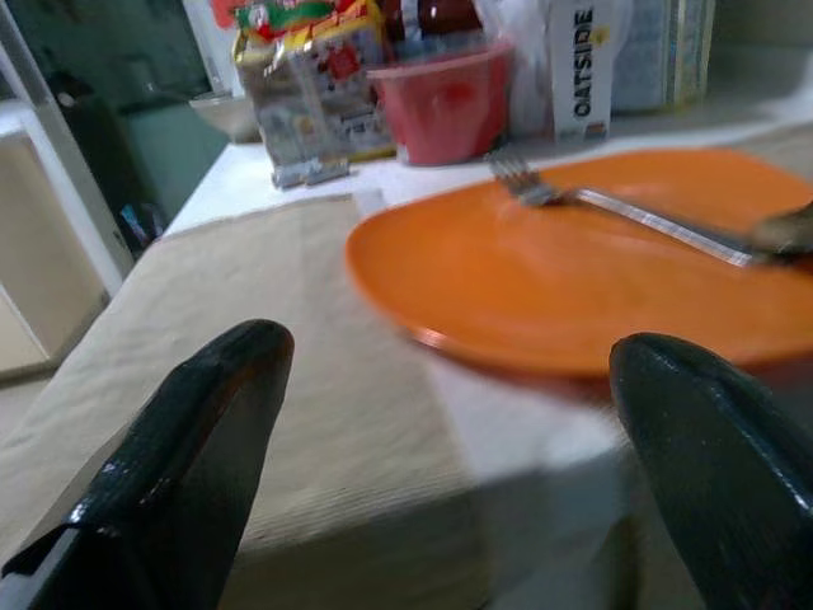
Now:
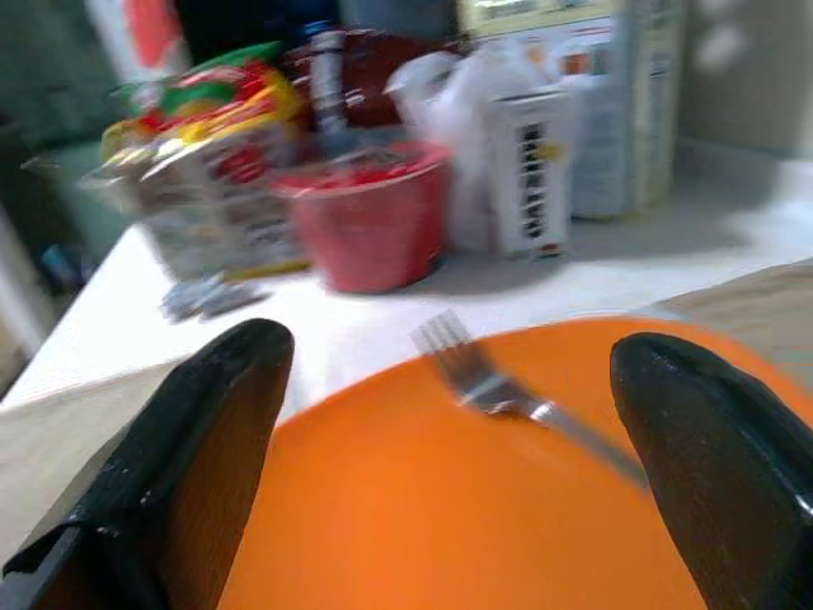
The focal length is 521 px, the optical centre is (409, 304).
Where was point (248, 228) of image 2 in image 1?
[342, 119]
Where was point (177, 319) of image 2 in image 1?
[285, 187]
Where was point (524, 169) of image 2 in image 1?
[578, 52]
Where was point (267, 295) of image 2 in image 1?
[356, 171]
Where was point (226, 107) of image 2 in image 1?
[325, 17]
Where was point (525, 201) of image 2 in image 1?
[577, 82]
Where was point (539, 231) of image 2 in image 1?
[588, 111]
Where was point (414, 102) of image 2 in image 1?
[483, 4]
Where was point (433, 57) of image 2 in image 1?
out of view
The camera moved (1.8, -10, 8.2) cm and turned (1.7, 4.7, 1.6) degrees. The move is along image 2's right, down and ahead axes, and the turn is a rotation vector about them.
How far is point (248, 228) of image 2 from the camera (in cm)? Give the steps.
In image 1: (342, 119)
Lens distortion: small
With the camera's turn undone = (342, 119) rotated by (-1.7, -4.7, -1.6) degrees = (294, 136)
Shift in y = 136 − 228 = -92 px
Pixels from centre = 136 − 304 = -168 px
Depth = (focal length × move down − pixels from centre × move ahead) ÷ shift = (521 × (-10) − (-168) × 8.2) ÷ (-92) = (-5210 − (-1377.6)) ÷ (-92) = -3832.4 ÷ (-92) = 41.7 cm
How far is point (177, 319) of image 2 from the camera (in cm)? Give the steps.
In image 1: (285, 187)
Lens distortion: small
With the camera's turn undone = (285, 187) rotated by (-1.7, -4.7, -1.6) degrees = (237, 205)
Shift in y = 205 − 319 = -114 px
Pixels from centre = 205 − 304 = -99 px
Depth = (focal length × move down − pixels from centre × move ahead) ÷ shift = (521 × (-10) − (-99) × 8.2) ÷ (-114) = (-5210 − (-811.8)) ÷ (-114) = -4398.2 ÷ (-114) = 38.6 cm
